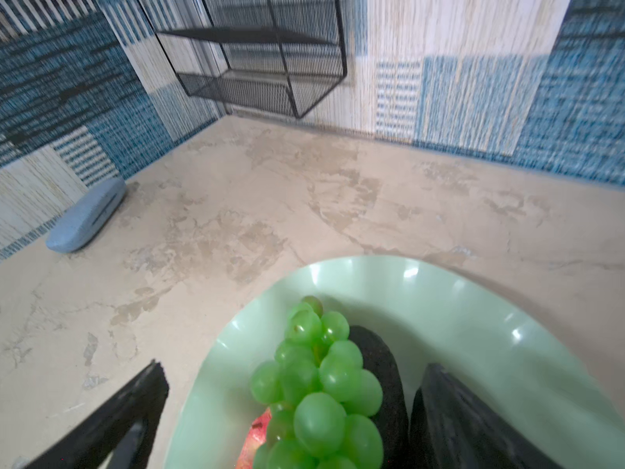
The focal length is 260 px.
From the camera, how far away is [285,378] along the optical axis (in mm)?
126

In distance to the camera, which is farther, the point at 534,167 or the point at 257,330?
the point at 534,167

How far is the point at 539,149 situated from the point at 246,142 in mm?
459

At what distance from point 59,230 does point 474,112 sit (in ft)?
2.033

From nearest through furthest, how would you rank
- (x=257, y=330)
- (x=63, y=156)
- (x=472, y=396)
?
(x=472, y=396)
(x=257, y=330)
(x=63, y=156)

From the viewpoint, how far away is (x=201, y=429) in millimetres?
157

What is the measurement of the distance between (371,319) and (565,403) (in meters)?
0.108

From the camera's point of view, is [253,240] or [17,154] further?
[17,154]

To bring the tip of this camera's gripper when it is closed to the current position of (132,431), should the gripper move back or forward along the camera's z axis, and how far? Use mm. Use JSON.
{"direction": "back", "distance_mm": 19}

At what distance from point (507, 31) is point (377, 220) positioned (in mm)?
236

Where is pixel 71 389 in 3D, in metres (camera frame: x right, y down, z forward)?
(-0.239, 0.144, 0.246)

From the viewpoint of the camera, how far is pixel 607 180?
32.5 centimetres

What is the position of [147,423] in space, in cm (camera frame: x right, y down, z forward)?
(-5.3, 5.6, 8.1)

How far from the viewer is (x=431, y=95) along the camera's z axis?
15.13 inches

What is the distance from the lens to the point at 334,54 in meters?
0.409

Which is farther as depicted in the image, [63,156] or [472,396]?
[63,156]

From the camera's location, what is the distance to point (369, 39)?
1.274 feet

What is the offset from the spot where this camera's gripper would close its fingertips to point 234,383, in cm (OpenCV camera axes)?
(-4.6, 4.7, 8.5)

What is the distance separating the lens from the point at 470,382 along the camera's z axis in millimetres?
182

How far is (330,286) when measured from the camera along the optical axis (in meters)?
0.208

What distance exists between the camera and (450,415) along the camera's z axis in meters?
0.083

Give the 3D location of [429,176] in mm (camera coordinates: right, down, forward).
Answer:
(152, -72, 357)

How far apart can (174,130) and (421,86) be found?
0.560 m

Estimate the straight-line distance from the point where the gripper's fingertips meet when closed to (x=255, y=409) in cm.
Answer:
11.4

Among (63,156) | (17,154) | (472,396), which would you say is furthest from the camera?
(63,156)

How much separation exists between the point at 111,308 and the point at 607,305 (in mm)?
480

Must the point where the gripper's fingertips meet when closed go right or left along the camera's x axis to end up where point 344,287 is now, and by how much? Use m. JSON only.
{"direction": "right", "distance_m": 0.032}
